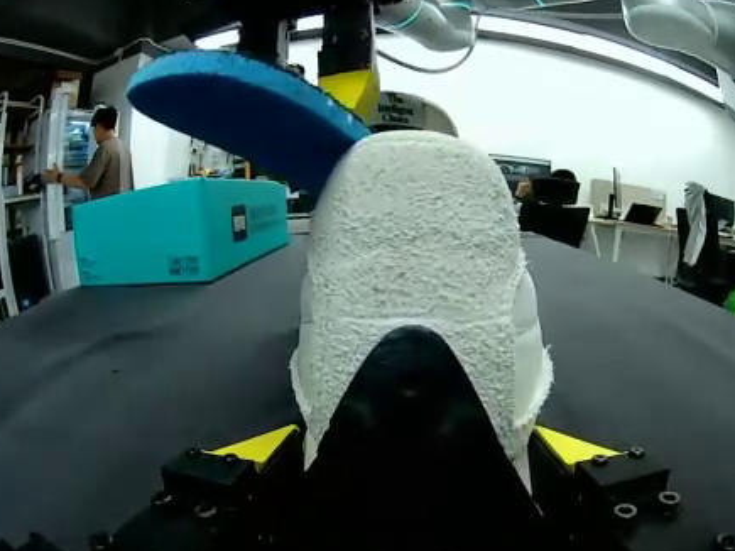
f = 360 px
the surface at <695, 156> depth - 259.8 cm
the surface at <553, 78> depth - 271.8 cm
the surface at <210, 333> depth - 27.5 cm
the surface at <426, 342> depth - 7.7 cm
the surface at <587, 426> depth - 13.7 cm
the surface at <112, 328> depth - 28.6 cm
